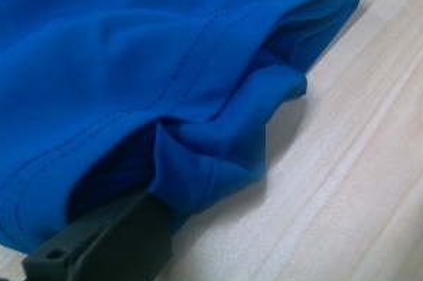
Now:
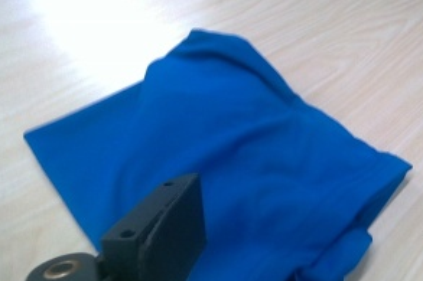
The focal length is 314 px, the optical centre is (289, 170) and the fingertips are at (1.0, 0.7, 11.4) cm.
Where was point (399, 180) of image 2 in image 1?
[349, 3]
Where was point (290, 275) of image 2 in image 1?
[145, 127]
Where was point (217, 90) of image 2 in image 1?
out of view
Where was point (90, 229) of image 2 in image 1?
out of view
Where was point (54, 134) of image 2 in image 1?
out of view
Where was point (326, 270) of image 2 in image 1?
[224, 125]
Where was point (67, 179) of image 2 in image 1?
out of view
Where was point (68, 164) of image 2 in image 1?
out of view
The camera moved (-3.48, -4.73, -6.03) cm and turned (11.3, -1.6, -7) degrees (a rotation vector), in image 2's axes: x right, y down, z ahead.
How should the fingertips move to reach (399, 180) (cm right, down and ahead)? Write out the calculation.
Same point in image 1: (349, 3)
Lens distortion: small
With the camera's turn undone = (349, 3) rotated by (-11.3, 1.6, 7) degrees = (368, 83)
Disparity in y = 83 - 180 = -97 px
Pixels from centre = 83 - 170 = -87 px
Depth = (focal length · move down - pixels from centre · move ahead) / disparity = (314 · (-4.73) - (-87) · (-6.03)) / (-97) = (-1485.22 - 524.61) / (-97) = -2009.83 / (-97) = 20.7 cm
Right of the camera = (x - centre x) · depth / focal length = (399 - 289) · 20.7 / 314 = 7.3 cm
Down from the camera = (y - centre y) · depth / focal length = (180 - 170) · 20.7 / 314 = 0.7 cm
From the fingertips = (right, down, depth) - fingertips = (7.3, 0.7, 20.7) - (1.0, 0.7, 11.4) = (6.3, 0.0, 9.3) cm
If I closed now, would that point be between the fingertips? no
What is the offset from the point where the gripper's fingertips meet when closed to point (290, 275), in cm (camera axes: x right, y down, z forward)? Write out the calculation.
Same point in image 1: (145, 127)
Lens distortion: small
With the camera's turn undone = (145, 127) rotated by (-11.3, 1.6, 7) degrees = (160, 173)
Disparity in x = 160 - 290 = -130 px
Pixels from centre = 160 - 289 = -129 px
Depth = (focal length · move right - pixels from centre · move ahead) / disparity = (314 · (-3.48) - (-129) · (-6.03)) / (-130) = (-1092.72 - 777.87) / (-130) = -1870.59 / (-130) = 14.4 cm
Right of the camera = (x - centre x) · depth / focal length = (290 - 289) · 14.4 / 314 = 0.0 cm
Down from the camera = (y - centre y) · depth / focal length = (275 - 170) · 14.4 / 314 = 4.8 cm
From the fingertips = (right, down, depth) - fingertips = (0.0, 4.8, 14.4) - (1.0, 0.7, 11.4) = (-1.0, 4.1, 3.0) cm
If I closed now, would that point be between the fingertips? no
